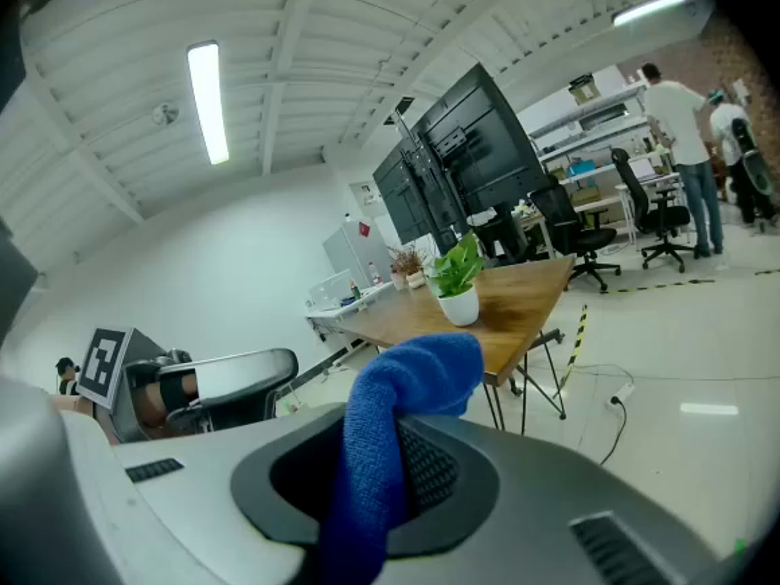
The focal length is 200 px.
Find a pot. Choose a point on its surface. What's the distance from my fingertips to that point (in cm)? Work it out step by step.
Where the fingertips would meet: pixel (362, 402), depth ≈ 10.7 cm
Pot: pixel (459, 308), depth ≈ 45.6 cm
Forward = object depth - fingertip depth = 45.6 - 10.7 = 34.9 cm
Right of the fingertips ≈ 20.5 cm
Down from the fingertips ≈ -5.0 cm
Distance = √(forward² + right² + down²) = √(34.9² + 20.5² + (-5.0)²) = 40.8 cm
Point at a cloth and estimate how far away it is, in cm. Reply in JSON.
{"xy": [412, 375], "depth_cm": 10.0}
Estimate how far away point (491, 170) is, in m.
0.810
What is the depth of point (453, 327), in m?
0.495
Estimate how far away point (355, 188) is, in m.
2.599
